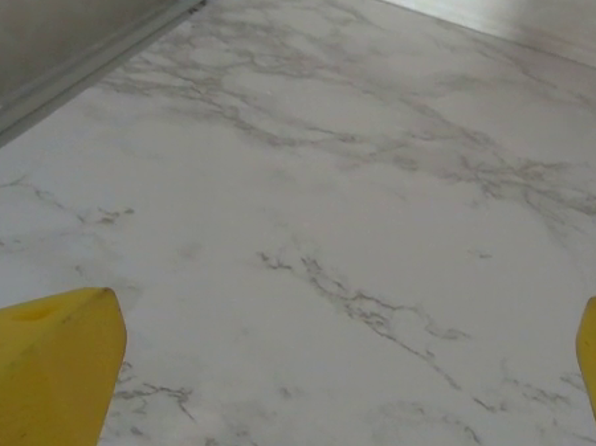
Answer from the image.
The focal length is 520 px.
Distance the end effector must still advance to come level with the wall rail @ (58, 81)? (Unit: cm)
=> Estimated 22.3 centimeters.
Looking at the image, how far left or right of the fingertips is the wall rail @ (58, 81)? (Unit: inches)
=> Close to 7.1 inches to the left.
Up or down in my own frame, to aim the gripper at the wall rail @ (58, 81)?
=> It's down in the gripper's frame.
